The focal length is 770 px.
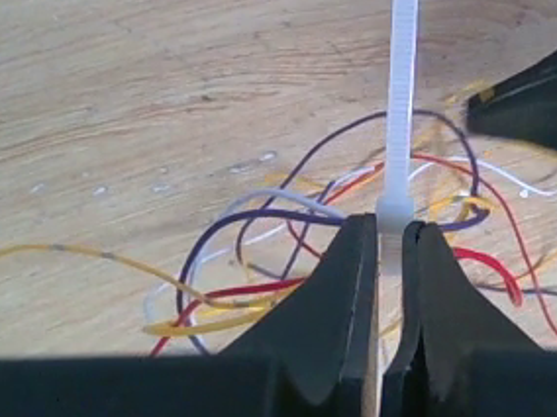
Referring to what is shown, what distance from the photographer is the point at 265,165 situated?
0.386 metres

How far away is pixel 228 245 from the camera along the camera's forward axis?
37.5 centimetres

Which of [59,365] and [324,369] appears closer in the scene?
[59,365]

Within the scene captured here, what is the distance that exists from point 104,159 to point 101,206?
0.074ft

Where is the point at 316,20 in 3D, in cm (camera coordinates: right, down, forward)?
(2.1, -10.1, 40.6)

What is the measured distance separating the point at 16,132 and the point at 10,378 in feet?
1.153

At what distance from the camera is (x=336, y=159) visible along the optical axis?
1.288ft

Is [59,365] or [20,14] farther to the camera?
[20,14]

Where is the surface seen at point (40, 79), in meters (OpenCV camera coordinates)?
(-0.110, -0.061, 0.375)

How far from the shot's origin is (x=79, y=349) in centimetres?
35.6

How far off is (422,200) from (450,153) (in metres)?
0.031

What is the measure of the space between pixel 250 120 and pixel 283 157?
0.025 m

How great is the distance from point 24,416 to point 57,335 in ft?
1.095

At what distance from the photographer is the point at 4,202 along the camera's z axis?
0.362m

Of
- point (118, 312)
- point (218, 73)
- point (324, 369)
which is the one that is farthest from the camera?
point (218, 73)

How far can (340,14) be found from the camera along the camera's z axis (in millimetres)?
409

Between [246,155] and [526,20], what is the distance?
18.6 centimetres

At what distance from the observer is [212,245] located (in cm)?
37.4

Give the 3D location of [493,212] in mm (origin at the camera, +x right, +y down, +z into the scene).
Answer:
(115, 2, 402)

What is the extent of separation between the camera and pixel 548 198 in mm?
409

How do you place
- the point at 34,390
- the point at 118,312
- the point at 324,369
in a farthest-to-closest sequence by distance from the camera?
the point at 118,312 > the point at 324,369 > the point at 34,390

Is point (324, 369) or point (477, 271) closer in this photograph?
point (324, 369)

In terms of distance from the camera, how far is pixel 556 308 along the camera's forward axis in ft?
1.302
